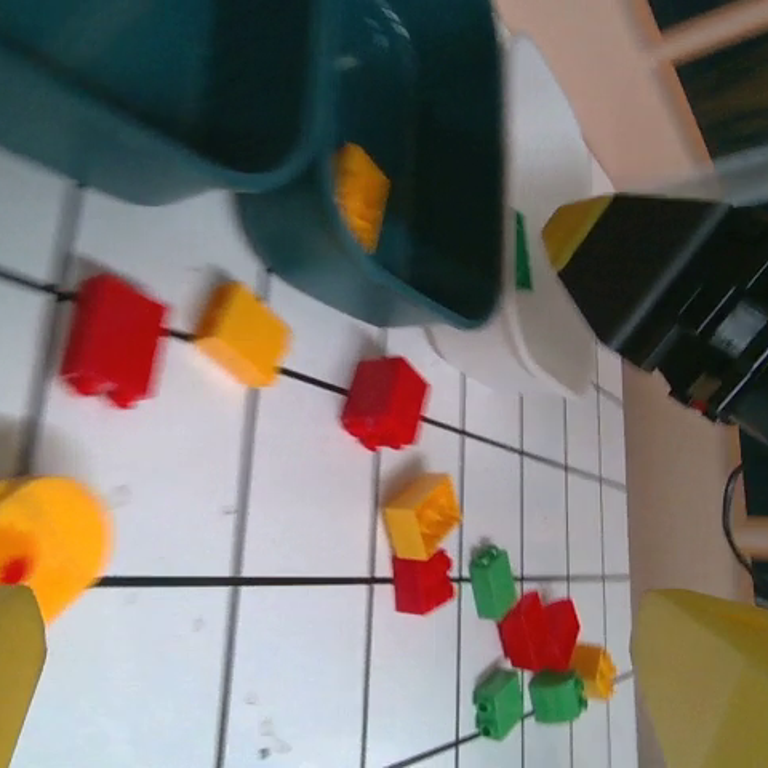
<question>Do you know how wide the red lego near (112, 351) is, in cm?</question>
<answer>roughly 3.2 cm</answer>
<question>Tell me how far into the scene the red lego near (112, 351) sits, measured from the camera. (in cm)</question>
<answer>Roughly 22.5 cm.</answer>
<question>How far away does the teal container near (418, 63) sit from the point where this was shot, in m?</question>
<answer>Looks like 0.427 m.</answer>
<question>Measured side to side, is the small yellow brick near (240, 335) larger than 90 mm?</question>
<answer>nope</answer>
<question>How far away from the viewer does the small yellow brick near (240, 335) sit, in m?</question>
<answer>I'd say 0.274 m.</answer>
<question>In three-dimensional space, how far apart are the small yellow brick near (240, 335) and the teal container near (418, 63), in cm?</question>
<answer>They're about 26.8 cm apart.</answer>
